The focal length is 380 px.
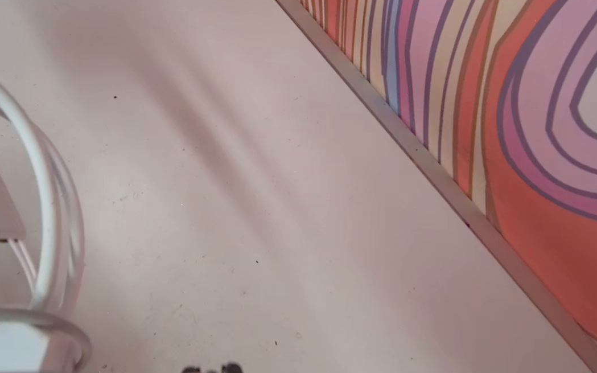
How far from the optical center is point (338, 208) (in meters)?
0.340

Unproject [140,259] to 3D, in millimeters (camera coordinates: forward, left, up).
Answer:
(270, 119, -51)

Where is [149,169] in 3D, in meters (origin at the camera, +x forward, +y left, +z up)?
(0.292, 0.122, 0.013)

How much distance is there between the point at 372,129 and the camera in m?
0.378

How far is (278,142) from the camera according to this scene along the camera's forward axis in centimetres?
34.0

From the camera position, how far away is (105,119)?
11.49 inches

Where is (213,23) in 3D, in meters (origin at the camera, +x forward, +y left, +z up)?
(0.358, 0.085, 0.150)

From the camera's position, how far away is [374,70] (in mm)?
411

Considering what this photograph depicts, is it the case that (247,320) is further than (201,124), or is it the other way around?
(201,124)

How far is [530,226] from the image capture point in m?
0.388

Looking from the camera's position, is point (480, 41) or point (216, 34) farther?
point (216, 34)

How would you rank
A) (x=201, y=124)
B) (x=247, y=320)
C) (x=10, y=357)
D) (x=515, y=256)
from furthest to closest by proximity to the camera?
(x=515, y=256)
(x=201, y=124)
(x=247, y=320)
(x=10, y=357)

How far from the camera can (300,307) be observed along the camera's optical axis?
0.989 ft

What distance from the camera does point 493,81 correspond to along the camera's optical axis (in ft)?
1.123

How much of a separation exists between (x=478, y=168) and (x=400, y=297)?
0.459ft

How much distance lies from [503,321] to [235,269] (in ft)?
0.727

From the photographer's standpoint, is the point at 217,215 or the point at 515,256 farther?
the point at 515,256

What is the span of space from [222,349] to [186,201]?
10.5 cm

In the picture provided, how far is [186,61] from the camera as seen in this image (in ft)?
1.099

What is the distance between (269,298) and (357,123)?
173 mm

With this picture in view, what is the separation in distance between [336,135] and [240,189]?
10.6 cm

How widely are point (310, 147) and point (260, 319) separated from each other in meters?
0.145

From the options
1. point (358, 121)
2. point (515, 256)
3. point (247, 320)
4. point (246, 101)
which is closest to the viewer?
point (247, 320)
